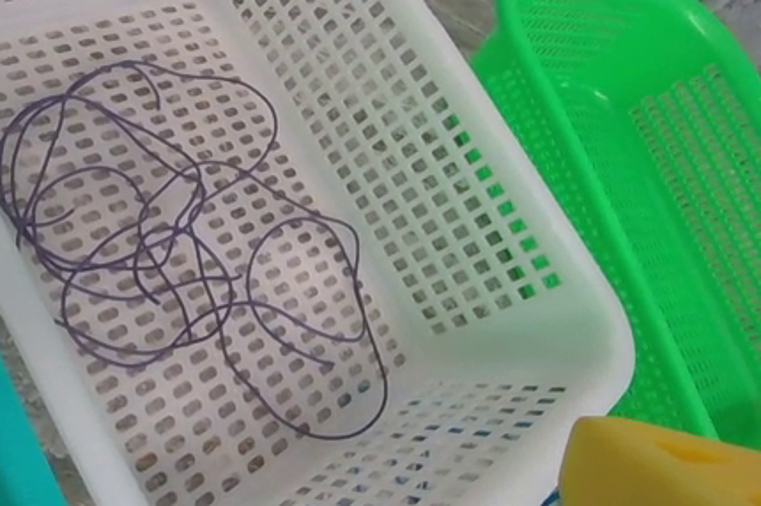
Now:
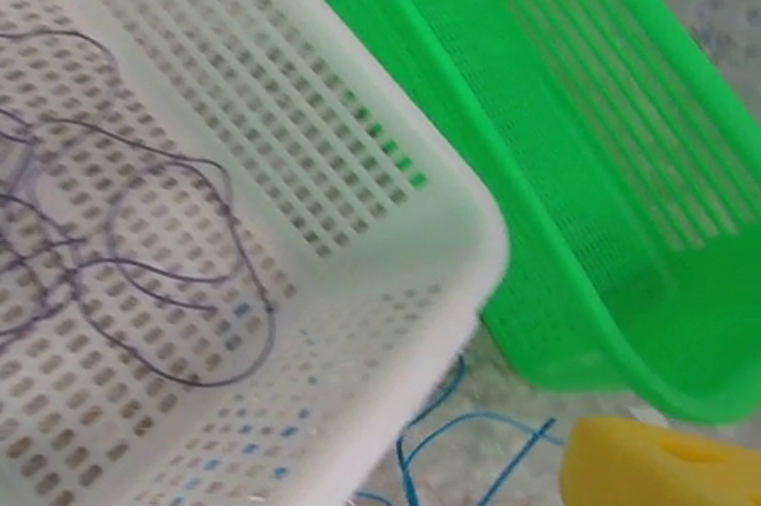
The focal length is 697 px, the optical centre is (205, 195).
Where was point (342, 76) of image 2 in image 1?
[491, 167]
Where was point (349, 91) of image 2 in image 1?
[496, 182]
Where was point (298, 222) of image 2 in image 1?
[419, 295]
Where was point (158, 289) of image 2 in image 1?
[283, 335]
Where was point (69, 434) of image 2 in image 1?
[190, 458]
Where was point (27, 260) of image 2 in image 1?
[174, 289]
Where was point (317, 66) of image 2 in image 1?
[471, 155]
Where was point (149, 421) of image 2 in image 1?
[261, 461]
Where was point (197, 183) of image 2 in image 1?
[329, 241]
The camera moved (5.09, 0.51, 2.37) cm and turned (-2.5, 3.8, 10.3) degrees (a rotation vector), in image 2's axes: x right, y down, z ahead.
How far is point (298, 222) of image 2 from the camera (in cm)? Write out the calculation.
In image 1: (419, 295)
Lens distortion: small
Corrected for the turn = (419, 295) rotated by (2.5, -3.8, -10.3) degrees = (380, 228)
Disparity in x = 380 - 298 = 82 px
Pixels from centre = 380 - 205 = 175 px
Depth = (focal length * move right - pixels from centre * move ahead) / disparity = (697 * 5.09 - 175 * 2.37) / 82 = (3547.73 - 414.75) / 82 = 3132.98 / 82 = 38.2 cm
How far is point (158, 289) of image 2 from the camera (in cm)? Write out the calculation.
In image 1: (283, 335)
Lens distortion: small
Corrected for the turn = (283, 335) rotated by (2.5, -3.8, -10.3) degrees = (257, 291)
Disparity in x = 257 - 158 = 99 px
Pixels from centre = 257 - 205 = 52 px
Depth = (focal length * move right - pixels from centre * move ahead) / disparity = (697 * 5.09 - 52 * 2.37) / 99 = (3547.73 - 123.24) / 99 = 3424.49 / 99 = 34.6 cm
